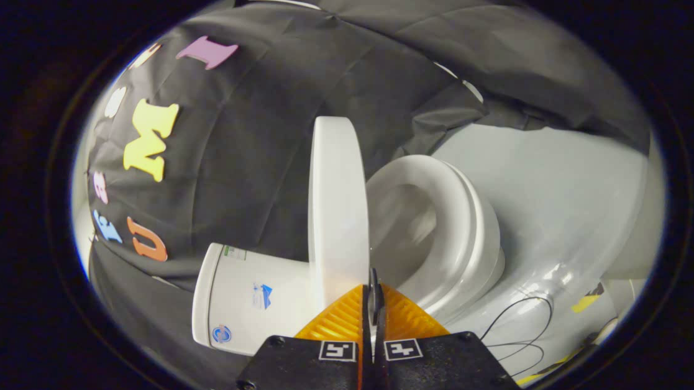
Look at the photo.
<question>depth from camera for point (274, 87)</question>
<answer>700 mm</answer>
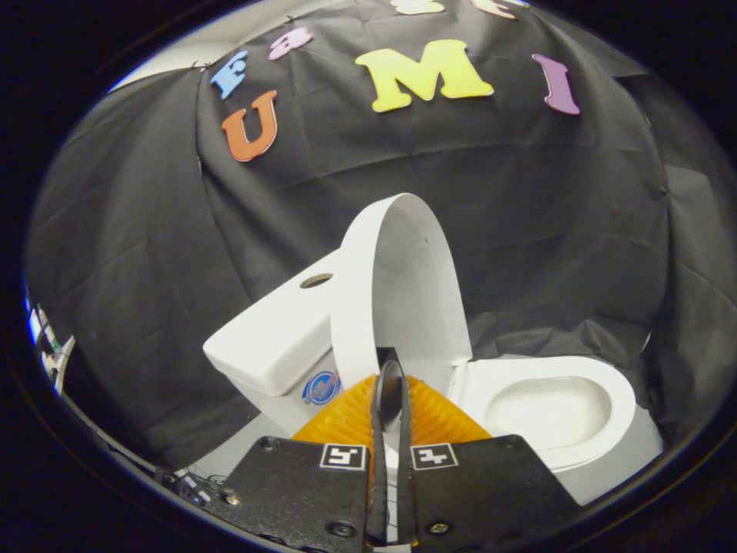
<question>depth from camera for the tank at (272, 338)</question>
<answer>219 mm</answer>
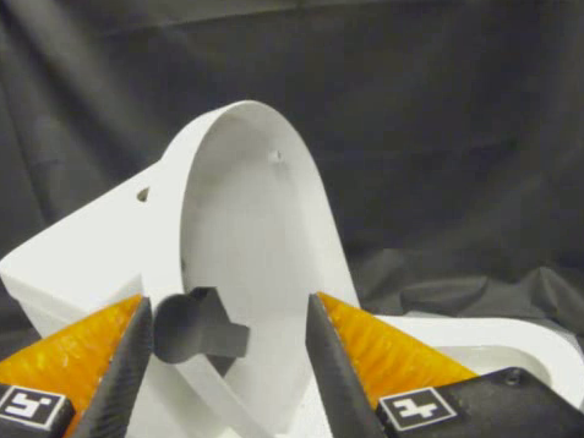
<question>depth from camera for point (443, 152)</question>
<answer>947 mm</answer>
